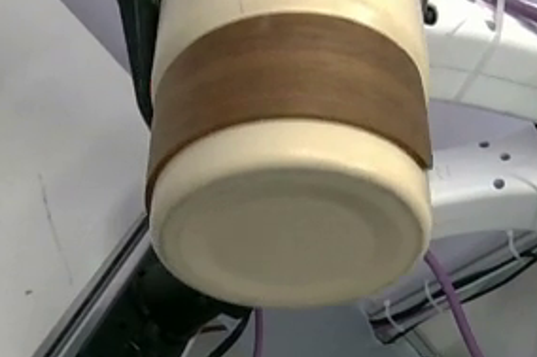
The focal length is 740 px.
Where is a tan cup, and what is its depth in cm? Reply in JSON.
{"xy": [290, 152], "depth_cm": 14.3}
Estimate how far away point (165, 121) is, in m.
0.162
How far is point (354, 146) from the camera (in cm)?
14.5
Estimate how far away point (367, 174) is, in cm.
14.6
